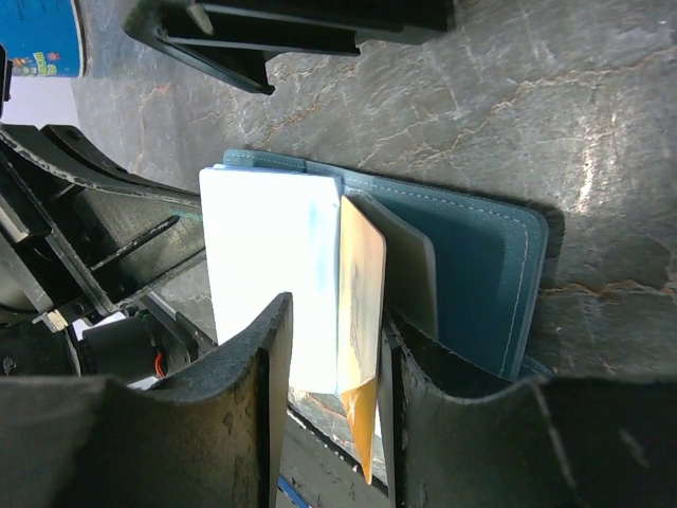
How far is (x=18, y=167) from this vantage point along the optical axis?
192 millimetres

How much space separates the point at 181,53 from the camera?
9.1 centimetres

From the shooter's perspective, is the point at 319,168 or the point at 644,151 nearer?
the point at 644,151

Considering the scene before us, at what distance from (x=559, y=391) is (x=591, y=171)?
77 mm

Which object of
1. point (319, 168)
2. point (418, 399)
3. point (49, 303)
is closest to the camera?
point (418, 399)

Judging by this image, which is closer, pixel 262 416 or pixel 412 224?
pixel 262 416

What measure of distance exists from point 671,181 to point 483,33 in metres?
0.056

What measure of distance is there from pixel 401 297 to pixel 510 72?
0.230ft

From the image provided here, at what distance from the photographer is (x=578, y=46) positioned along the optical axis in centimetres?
8.9

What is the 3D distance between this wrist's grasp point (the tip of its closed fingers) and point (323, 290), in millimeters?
27

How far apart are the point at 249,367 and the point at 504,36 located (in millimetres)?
98

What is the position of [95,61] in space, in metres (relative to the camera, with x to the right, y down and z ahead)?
(-0.235, -0.189, 0.400)

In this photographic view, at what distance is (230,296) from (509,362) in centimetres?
12.6

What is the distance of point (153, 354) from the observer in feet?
1.270

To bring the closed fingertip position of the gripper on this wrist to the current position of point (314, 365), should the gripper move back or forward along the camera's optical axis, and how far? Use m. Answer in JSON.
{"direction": "forward", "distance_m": 0.037}

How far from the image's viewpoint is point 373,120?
14.0 centimetres

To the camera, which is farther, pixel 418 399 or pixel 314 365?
pixel 314 365

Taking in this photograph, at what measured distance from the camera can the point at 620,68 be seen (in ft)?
0.277

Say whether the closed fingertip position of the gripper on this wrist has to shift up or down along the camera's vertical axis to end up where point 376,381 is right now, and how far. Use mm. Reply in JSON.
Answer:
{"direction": "down", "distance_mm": 20}

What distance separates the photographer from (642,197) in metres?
0.086

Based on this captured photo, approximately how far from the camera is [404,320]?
0.382ft

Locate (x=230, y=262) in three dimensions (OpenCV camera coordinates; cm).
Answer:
(-4.9, 0.3, 18.9)

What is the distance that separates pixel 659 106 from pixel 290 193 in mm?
120

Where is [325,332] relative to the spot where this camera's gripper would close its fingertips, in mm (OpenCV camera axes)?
(-3, 16, 32)

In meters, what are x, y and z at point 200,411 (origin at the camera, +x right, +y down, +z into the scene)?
(-0.015, 0.017, 0.045)

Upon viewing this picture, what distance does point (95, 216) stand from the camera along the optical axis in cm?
20.6

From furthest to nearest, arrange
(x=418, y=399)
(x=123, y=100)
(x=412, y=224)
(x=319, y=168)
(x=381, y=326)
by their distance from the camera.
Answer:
(x=123, y=100) → (x=319, y=168) → (x=412, y=224) → (x=381, y=326) → (x=418, y=399)
